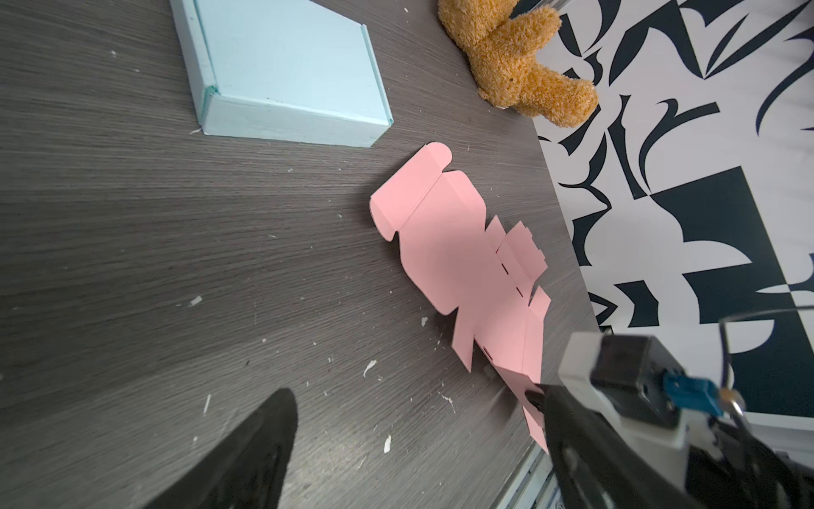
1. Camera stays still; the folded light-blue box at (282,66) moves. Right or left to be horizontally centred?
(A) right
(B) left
A
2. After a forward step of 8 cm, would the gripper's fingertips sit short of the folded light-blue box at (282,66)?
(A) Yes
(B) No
A
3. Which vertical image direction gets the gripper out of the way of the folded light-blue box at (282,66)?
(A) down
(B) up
A
